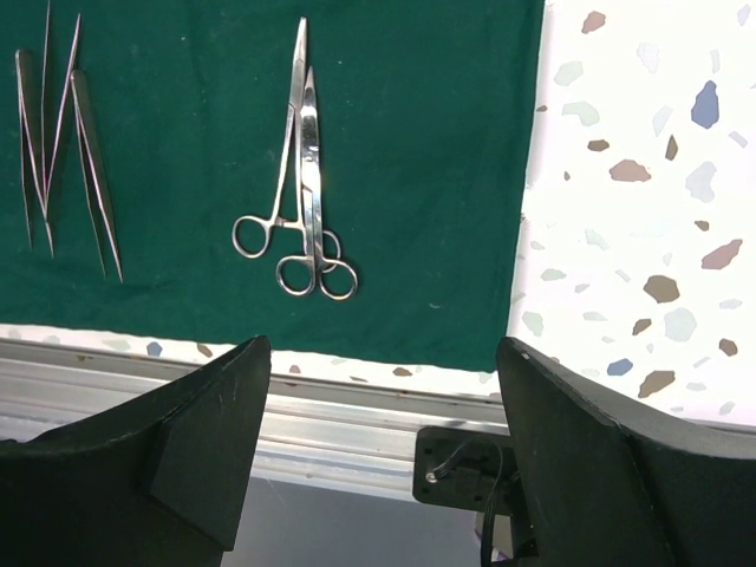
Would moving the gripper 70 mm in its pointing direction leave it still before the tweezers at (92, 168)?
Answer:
Yes.
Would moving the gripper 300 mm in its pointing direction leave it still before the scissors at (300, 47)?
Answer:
No.
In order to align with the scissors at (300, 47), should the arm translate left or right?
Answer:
For the scissors at (300, 47), it's left.
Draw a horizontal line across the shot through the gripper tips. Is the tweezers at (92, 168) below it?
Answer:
No.
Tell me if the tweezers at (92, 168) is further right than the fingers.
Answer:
No.
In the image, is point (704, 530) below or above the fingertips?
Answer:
Point (704, 530) appears below the fingertips in the image.
